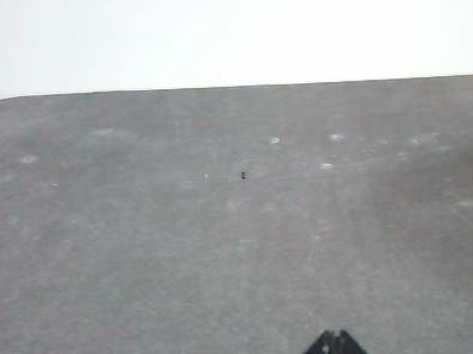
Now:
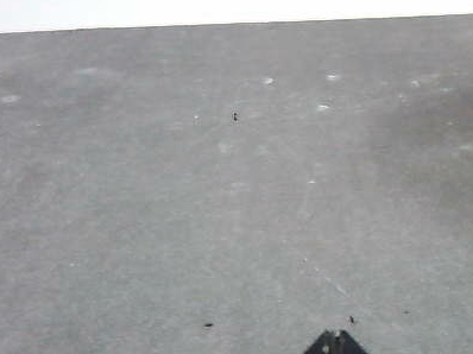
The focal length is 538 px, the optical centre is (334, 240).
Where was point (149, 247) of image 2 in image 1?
[160, 303]
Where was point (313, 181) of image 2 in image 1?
[317, 237]
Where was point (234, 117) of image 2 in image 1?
[242, 175]
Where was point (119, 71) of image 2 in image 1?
[133, 133]
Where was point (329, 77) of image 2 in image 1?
[333, 137]
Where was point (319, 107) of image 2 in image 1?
[323, 165]
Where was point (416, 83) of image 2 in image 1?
[416, 142]
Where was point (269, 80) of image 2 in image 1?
[276, 140]
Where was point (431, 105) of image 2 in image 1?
[431, 162]
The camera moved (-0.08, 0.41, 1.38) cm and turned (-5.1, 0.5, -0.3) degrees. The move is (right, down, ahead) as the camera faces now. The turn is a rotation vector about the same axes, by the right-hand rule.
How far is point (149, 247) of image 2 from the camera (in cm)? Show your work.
In image 1: (160, 303)
Lens distortion: small
Without the rotation = (160, 303) rotated by (5.1, -0.5, 0.3) degrees = (156, 254)
Shift in x = 156 - 149 = 7 px, too small to triangulate
Depth by eye ≈ 32.1 cm
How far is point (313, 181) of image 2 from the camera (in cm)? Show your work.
In image 1: (317, 237)
Lens distortion: small
Without the rotation = (317, 237) rotated by (5.1, -0.5, 0.3) degrees = (312, 189)
Shift in y = 189 - 181 = 8 px, too small to triangulate
Depth by eye ≈ 38.1 cm
